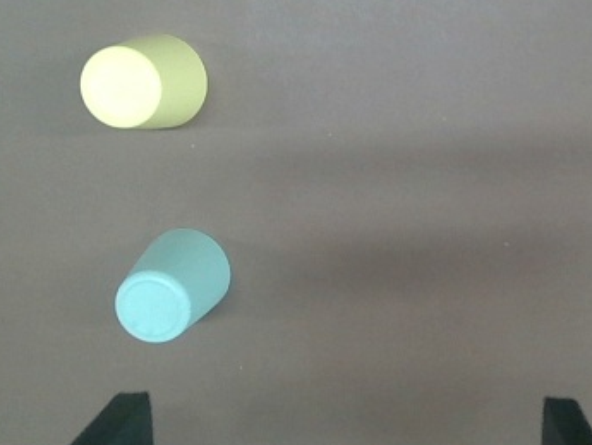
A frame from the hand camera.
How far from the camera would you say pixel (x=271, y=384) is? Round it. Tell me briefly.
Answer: The camera sees pixel (x=271, y=384) at a depth of 61 cm.
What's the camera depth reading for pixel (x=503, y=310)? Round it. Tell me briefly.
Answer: From the lens, pixel (x=503, y=310) is about 56 cm away.
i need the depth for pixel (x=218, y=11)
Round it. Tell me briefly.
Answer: Pixel (x=218, y=11) is at a depth of 53 cm.
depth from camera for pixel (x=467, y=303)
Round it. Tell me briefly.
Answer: Pixel (x=467, y=303) is at a depth of 56 cm.
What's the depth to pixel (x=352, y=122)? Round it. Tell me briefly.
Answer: Seen from the camera, pixel (x=352, y=122) lies at a depth of 54 cm.
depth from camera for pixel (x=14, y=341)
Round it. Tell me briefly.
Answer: The distance between the lens and pixel (x=14, y=341) is 63 cm.
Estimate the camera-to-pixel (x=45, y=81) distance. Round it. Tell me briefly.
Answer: The estimated depth of pixel (x=45, y=81) from the camera is 57 cm.
